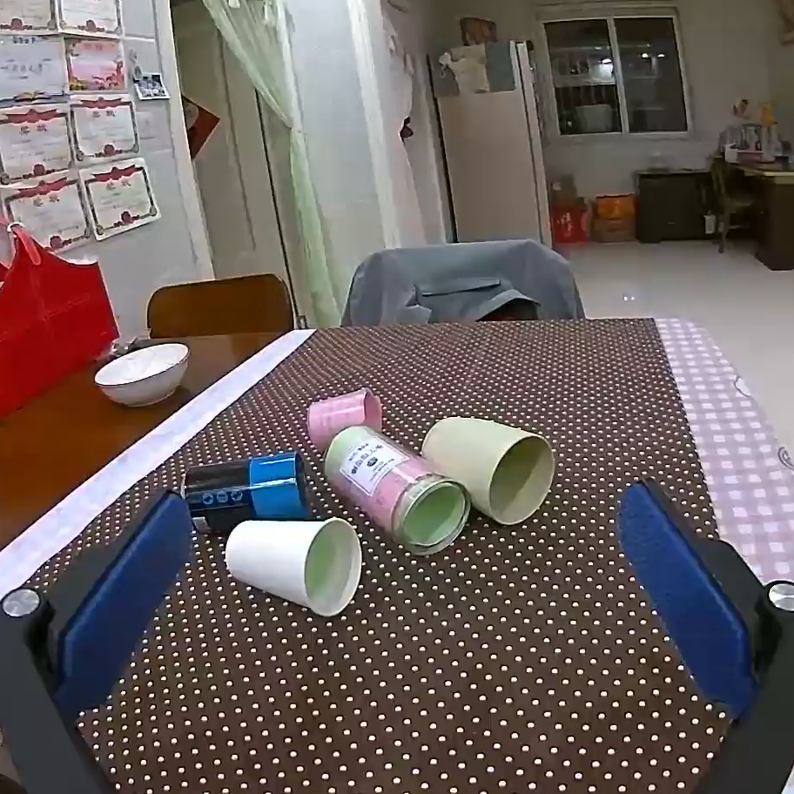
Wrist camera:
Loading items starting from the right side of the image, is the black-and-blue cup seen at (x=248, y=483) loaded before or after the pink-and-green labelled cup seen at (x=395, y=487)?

after

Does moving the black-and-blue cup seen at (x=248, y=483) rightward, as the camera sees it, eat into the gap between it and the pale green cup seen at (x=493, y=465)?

yes

